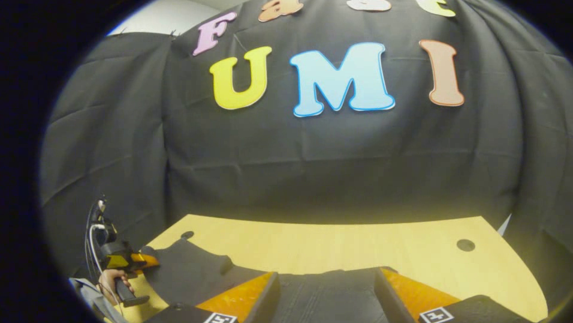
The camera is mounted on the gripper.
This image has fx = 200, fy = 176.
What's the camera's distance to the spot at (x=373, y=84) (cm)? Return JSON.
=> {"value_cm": 65.9}
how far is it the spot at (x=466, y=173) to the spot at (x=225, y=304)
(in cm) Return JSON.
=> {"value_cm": 86.7}
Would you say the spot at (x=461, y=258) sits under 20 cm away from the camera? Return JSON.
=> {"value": false}
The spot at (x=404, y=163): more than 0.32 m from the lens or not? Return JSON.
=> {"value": true}
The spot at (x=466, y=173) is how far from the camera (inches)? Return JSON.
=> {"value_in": 20.5}
